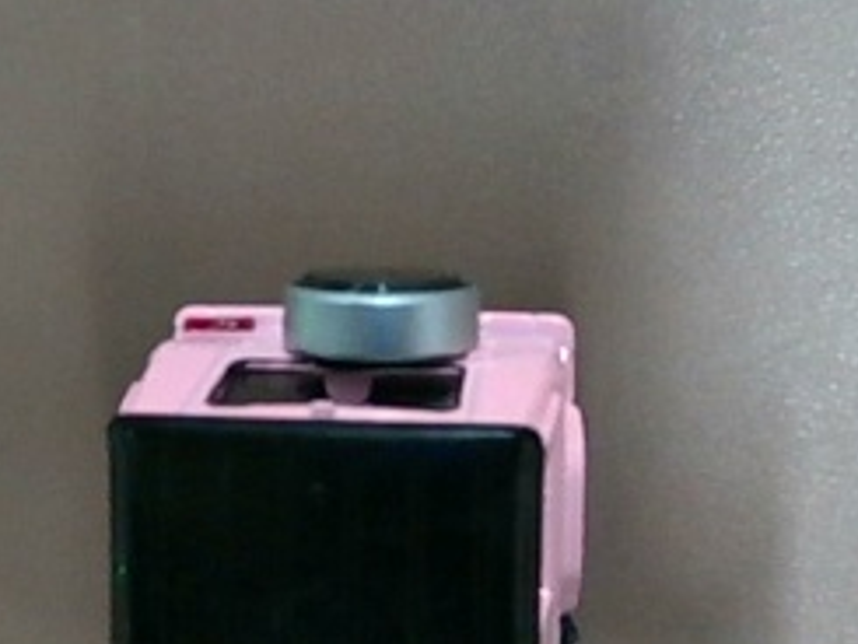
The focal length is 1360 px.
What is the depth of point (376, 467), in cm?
12.8
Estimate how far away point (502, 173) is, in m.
0.177
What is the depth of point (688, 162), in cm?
17.5
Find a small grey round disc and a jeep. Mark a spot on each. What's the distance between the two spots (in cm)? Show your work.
Small grey round disc: at (383, 316), depth ~ 14.1 cm
Jeep: at (348, 628), depth ~ 12.9 cm
Offset across the image ~ 2.9 cm
Depth offset = 14.1 - 12.9 = 1.2 cm
Total distance = sqrt(offset across the image**2 + depth offset**2) = sqrt(2.9**2 + 1.2**2) = 3.1 cm
